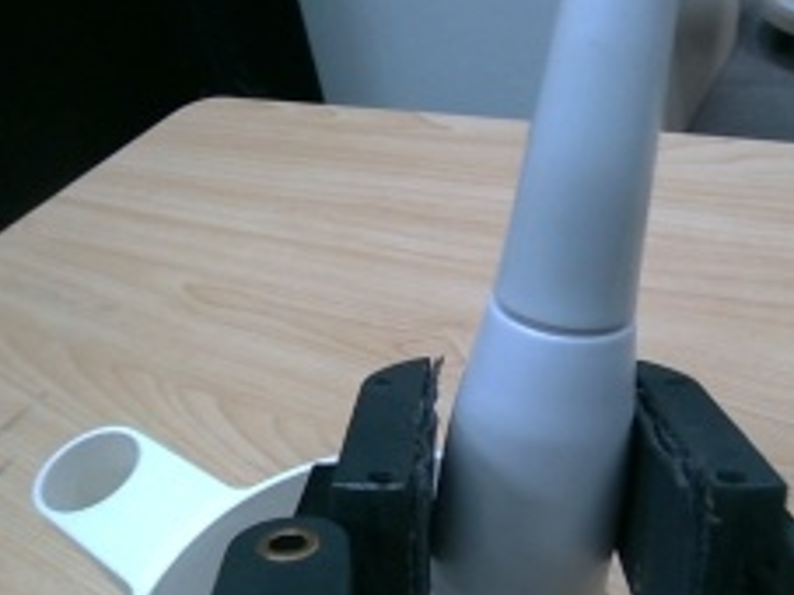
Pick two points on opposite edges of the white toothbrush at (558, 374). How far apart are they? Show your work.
Actual size ≈ 1.8 cm
Endpoints: (470, 363), (630, 384)
Size in the image = √((630 − 470)² + (384 − 363)²) = 161 px
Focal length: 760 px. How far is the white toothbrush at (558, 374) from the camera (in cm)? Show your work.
Depth = focal length × actual size ÷ size in the image = 760 × 1.8 ÷ 161 = 8.5 cm
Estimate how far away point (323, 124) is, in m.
0.467
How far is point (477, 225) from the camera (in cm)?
35.7
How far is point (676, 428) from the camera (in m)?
0.083
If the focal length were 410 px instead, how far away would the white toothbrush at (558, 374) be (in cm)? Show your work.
Depth = focal length × actual size ÷ size in the image = 410 × 1.8 ÷ 161 = 4.6 cm
